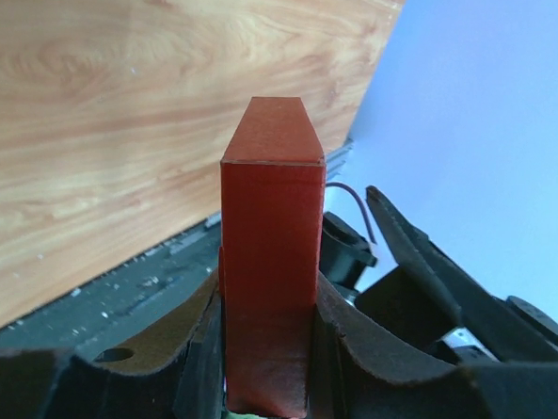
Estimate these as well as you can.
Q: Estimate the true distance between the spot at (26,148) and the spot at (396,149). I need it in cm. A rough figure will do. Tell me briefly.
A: The distance is about 65 cm.
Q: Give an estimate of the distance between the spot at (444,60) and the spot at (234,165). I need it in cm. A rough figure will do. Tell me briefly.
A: I'd say 68 cm.
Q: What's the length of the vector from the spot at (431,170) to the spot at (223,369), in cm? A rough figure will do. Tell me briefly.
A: The distance is about 70 cm.
